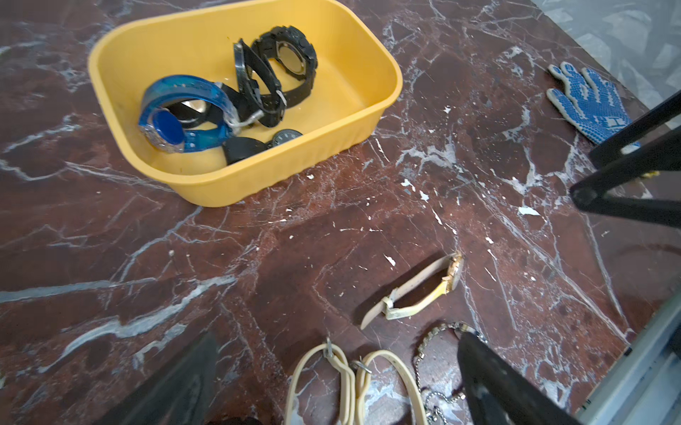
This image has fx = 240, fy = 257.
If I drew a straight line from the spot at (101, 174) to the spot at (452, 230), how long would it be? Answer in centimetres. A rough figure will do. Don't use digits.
Thirty-four centimetres
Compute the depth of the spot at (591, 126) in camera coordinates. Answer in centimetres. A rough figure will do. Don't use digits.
Thirty-six centimetres
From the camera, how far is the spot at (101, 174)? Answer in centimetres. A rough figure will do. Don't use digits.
Twenty-one centimetres
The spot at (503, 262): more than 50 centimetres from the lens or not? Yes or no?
No
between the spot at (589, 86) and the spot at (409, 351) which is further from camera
The spot at (589, 86)
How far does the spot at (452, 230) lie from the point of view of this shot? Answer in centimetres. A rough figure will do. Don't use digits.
Twenty-six centimetres
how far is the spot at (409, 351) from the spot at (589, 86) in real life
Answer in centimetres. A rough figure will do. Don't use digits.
Fifty-two centimetres
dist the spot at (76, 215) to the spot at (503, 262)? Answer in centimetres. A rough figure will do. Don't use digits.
Forty centimetres
